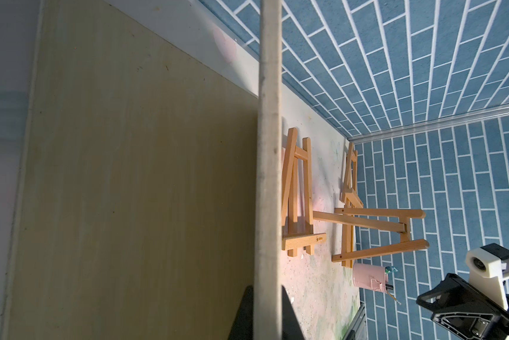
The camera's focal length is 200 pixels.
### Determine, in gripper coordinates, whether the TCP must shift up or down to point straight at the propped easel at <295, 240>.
down

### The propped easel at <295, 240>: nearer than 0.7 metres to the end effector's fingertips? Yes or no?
yes

